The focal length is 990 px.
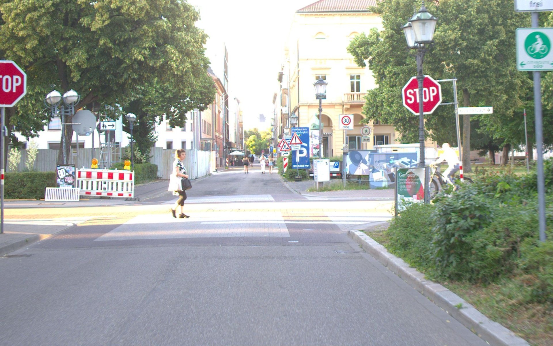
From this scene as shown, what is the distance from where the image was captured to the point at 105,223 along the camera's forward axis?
77.1ft

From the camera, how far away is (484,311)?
9.23m

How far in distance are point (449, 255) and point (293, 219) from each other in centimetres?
1245

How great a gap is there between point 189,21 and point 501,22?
20.2 meters

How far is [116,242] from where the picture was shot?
732 inches

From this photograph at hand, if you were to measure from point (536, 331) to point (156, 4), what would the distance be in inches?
1160

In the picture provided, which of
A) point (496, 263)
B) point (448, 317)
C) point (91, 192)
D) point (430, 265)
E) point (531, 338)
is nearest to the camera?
point (531, 338)

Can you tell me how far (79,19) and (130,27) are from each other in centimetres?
214

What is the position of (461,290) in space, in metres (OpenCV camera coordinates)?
(2.01, 1.30, 10.64)

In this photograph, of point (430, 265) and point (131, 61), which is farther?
point (131, 61)

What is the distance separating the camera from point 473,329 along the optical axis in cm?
872

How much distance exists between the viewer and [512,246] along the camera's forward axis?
33.9 ft

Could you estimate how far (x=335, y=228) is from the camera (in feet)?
70.2

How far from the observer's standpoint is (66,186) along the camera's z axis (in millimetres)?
34307

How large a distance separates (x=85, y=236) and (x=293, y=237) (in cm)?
435

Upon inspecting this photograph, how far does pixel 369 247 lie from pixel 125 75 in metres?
22.7

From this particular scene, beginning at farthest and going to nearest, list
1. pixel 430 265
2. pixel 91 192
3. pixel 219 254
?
pixel 91 192 → pixel 219 254 → pixel 430 265

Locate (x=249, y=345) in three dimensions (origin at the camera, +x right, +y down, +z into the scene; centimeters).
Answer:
(-21, 143, 805)

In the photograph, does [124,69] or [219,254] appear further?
[124,69]

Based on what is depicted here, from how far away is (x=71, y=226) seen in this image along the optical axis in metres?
22.8

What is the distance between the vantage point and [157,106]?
2335 inches

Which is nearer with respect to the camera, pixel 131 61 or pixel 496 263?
pixel 496 263

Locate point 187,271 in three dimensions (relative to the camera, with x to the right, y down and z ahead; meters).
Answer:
(-1.20, 1.38, 13.48)
